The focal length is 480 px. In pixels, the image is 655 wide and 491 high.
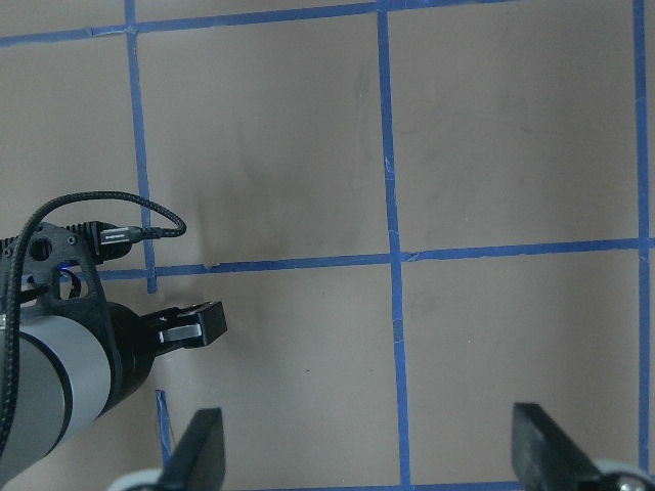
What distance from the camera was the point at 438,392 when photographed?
0.477 meters

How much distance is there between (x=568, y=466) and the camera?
11.1 centimetres

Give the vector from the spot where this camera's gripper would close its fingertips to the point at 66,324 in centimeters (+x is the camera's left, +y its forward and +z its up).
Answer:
(16.8, 12.1, 1.1)

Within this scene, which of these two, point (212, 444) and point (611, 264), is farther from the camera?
point (611, 264)

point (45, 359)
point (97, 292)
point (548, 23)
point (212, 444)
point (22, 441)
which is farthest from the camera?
point (548, 23)

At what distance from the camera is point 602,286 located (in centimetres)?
46.0

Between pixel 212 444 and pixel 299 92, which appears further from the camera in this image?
pixel 299 92

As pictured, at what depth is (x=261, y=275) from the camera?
1.559ft

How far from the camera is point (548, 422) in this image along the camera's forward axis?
0.425 ft

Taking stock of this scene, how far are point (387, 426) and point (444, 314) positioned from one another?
5.05 inches

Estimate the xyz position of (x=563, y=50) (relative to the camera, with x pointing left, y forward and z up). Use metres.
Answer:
(-0.218, 0.442, 0.182)

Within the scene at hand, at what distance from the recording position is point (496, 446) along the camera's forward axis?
1.573 feet

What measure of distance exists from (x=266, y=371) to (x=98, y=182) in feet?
0.832

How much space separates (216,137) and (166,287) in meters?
0.159

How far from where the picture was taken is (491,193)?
0.457m

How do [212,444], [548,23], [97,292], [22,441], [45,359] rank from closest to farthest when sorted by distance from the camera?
[212,444]
[22,441]
[45,359]
[97,292]
[548,23]

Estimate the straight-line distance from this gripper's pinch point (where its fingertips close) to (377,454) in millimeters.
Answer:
363

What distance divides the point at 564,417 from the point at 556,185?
0.231m

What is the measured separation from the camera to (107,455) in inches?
19.71

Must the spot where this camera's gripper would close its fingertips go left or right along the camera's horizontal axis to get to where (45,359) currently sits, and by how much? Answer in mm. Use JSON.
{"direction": "left", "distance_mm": 159}

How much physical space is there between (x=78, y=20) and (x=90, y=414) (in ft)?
1.256

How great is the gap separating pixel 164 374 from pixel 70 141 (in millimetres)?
253

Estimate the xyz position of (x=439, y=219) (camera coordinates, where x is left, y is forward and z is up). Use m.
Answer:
(-0.107, 0.462, 0.025)

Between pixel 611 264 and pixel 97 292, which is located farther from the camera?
pixel 611 264

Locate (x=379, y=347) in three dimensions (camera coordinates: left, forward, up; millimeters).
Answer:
(-49, 476, -102)

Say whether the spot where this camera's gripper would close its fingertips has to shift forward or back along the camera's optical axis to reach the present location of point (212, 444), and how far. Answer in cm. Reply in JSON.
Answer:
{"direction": "back", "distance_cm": 2.8}

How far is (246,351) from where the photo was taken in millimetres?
483
